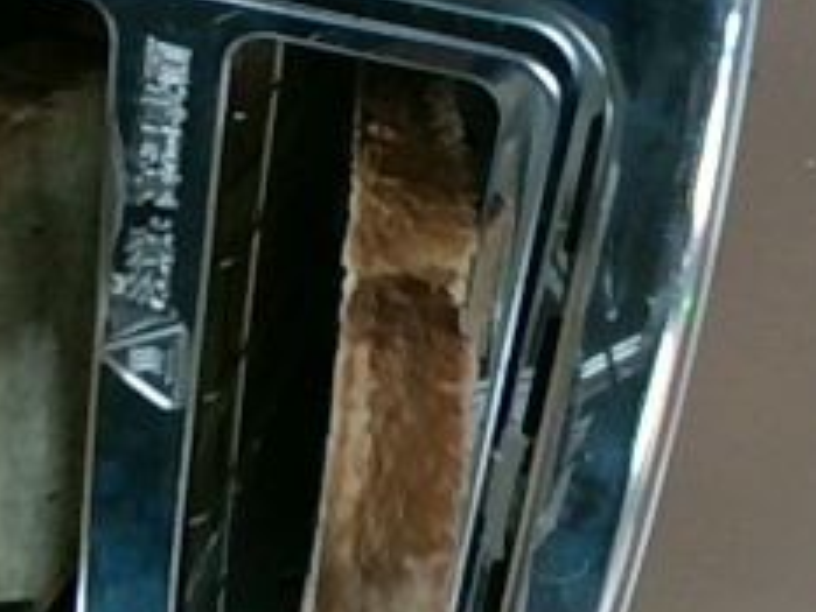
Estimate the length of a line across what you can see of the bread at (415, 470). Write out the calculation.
Real span ≈ 1.7 cm
Endpoints: (326, 460), (466, 476)
Span in the image = sqrt((466 - 326)^2 + (476 - 460)^2) = 141 px
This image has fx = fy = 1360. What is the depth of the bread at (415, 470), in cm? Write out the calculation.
Depth = focal length * real span / span in the image = 1360 * 1.7 / 141 = 16.4 cm
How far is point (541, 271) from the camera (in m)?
0.19
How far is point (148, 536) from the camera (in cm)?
21.0
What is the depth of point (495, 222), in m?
0.18
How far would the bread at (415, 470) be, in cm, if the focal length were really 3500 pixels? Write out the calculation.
Depth = focal length * real span / span in the image = 3500 * 1.7 / 141 = 42.2 cm
